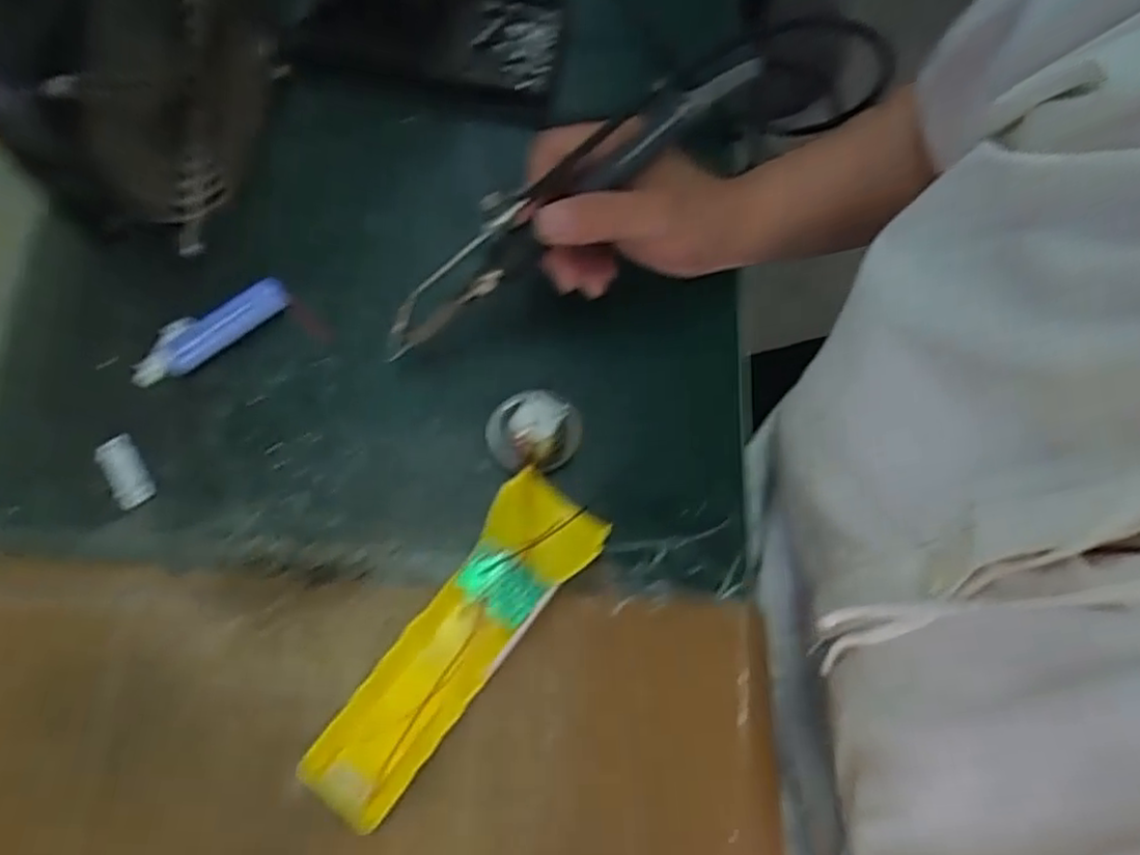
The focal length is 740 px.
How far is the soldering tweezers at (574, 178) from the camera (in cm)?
34.6
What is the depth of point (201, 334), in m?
0.39
